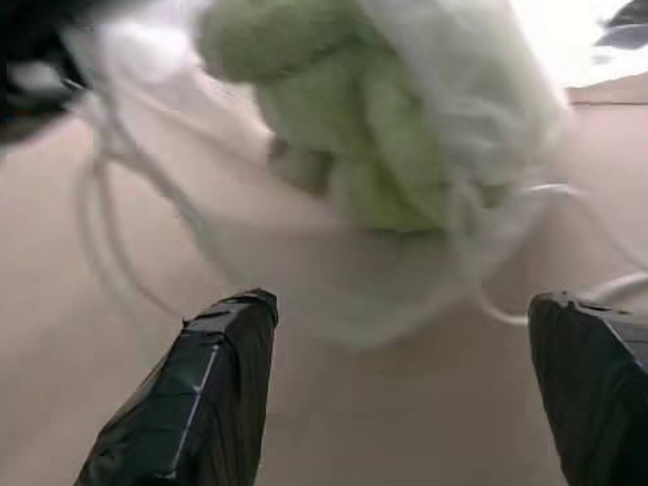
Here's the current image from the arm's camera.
What's the distance from my viewpoint to the spot at (7, 107)? -> 14.4 cm
How far into the scene is the spot at (573, 348), counting from the camera? -> 8.0 cm
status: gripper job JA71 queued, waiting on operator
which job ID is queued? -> Job JA71
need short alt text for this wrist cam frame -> Gripper facing a fuzzy green item and translucent bag
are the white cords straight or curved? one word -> Curved
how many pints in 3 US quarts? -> There are 6 US pints in 3 US quarts.
Distance of the spot at (234, 336) relative to the spot at (327, 88)? -> 11.3 cm
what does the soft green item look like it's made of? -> It looks like a fuzzy, plush fabric.
